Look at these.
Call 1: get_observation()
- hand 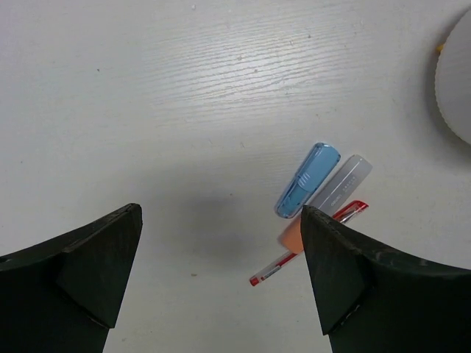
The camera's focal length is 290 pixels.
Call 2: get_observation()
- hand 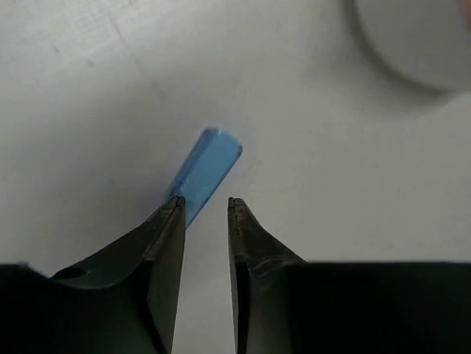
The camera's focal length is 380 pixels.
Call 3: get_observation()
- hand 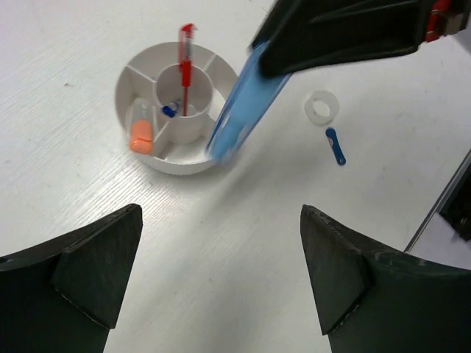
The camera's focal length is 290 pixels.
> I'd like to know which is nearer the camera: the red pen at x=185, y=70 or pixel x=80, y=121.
the red pen at x=185, y=70
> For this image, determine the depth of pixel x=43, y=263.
about 7.3 cm
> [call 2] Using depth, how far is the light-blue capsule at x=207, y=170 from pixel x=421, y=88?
about 17.4 cm
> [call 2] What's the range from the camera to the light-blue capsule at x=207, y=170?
about 23.6 cm
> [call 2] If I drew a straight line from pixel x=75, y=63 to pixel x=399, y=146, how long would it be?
about 23.6 cm
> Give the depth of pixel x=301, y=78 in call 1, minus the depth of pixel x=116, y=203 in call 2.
4.0 cm
